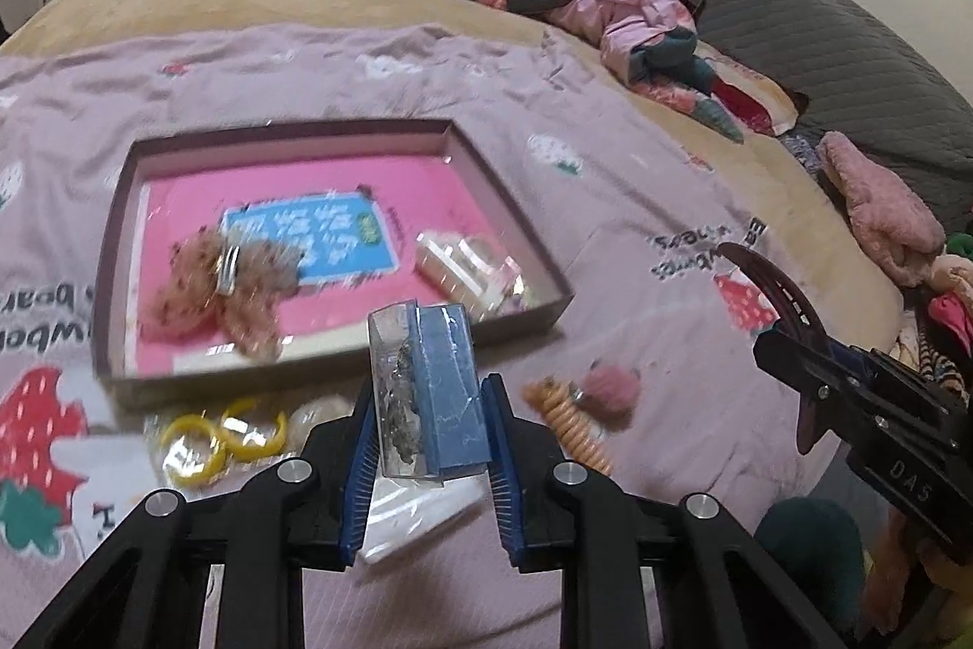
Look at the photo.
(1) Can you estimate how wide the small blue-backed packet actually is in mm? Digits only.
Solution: 25
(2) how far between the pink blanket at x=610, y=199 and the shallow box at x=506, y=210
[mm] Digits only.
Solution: 147
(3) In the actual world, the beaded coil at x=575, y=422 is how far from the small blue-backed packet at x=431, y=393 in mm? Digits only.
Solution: 188
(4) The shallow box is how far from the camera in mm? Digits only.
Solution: 357
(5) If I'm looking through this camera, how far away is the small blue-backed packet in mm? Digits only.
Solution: 97
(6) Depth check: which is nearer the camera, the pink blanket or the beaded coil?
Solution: beaded coil
